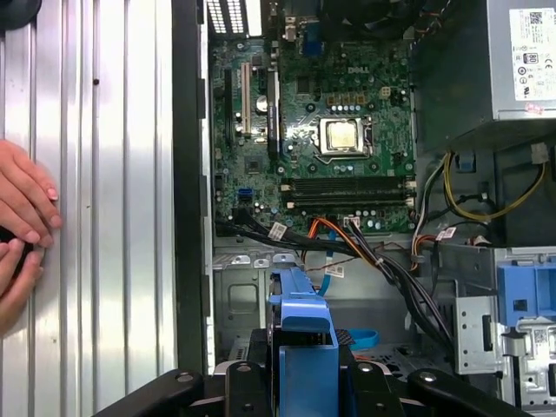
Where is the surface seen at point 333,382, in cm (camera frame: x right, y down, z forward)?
(2.0, 5.9, 11.9)

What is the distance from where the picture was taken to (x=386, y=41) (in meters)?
0.427

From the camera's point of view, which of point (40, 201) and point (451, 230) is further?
point (40, 201)

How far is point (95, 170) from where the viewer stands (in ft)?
1.440

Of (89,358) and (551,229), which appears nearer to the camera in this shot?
(551,229)

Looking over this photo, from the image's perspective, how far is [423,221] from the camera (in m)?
0.417

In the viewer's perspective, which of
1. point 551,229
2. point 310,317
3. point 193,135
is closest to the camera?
point 310,317

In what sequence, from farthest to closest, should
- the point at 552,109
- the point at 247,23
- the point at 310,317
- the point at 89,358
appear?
the point at 89,358, the point at 247,23, the point at 552,109, the point at 310,317

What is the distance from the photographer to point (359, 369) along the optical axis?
115 mm

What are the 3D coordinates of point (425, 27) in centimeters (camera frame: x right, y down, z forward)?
(16.9, -21.2, 38.7)

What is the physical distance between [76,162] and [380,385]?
45.8cm

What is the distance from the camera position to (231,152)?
424mm

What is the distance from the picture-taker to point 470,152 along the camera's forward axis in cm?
41.8

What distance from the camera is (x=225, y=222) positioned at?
0.403m

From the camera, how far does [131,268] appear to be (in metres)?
0.433

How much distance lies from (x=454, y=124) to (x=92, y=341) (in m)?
0.488

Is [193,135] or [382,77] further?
[382,77]

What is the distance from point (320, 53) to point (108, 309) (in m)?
0.417

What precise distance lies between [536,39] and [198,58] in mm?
281

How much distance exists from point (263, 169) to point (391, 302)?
0.233 metres

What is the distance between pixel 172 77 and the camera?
26.4 cm

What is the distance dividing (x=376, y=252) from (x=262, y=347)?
10.43 inches

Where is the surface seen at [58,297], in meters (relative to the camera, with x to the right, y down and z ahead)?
(-0.274, 0.106, 0.429)
